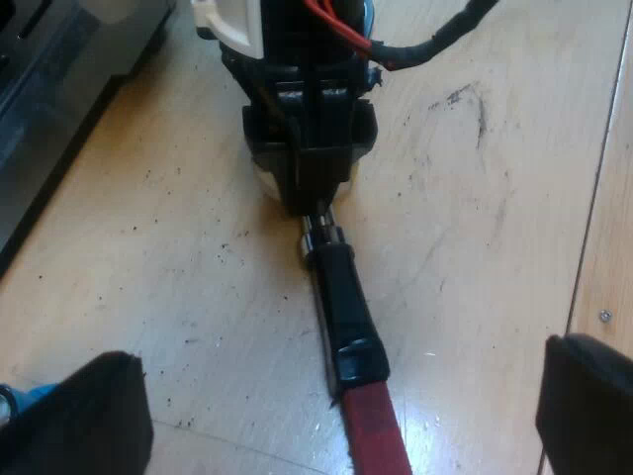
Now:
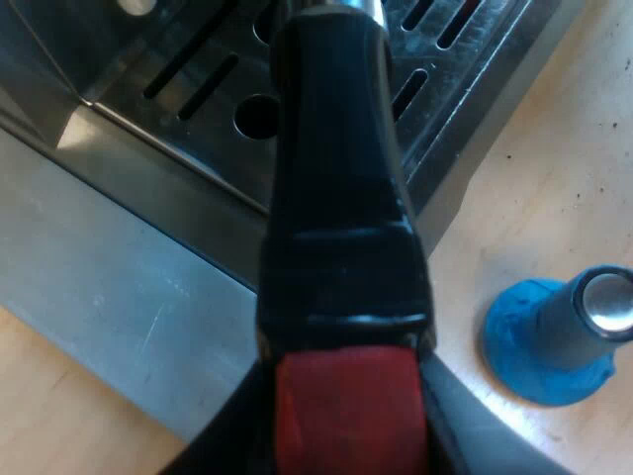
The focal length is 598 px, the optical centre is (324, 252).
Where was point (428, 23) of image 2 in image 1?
out of view
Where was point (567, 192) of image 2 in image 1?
[90, 297]
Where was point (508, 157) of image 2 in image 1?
[39, 277]
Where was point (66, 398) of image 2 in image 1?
out of view
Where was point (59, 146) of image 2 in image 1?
out of view
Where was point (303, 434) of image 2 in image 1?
out of view
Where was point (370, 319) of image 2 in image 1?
out of view
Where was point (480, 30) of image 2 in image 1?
out of view
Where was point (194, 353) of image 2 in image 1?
out of view
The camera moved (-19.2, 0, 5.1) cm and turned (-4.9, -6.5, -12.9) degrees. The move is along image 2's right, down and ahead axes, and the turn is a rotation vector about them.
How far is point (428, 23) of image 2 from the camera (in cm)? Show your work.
Same point in image 1: out of view, so can't triangulate
Depth ≈ 23.0 cm
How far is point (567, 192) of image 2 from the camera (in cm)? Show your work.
Same point in image 1: (90, 297)
Lens distortion: small
Corrected for the turn = (90, 297) rotated by (4.9, 6.5, 12.9) degrees = (166, 201)
Shift in x = 166 - 567 = -401 px
Pixels from centre = 166 - 324 = -158 px
Depth = (focal length * move right - pixels from centre * move ahead) / shift = (598 * (-19.2) - (-158) * 5.1) / (-401) = (-11481.6 - (-805.8)) / (-401) = -10675.8 / (-401) = 26.6 cm
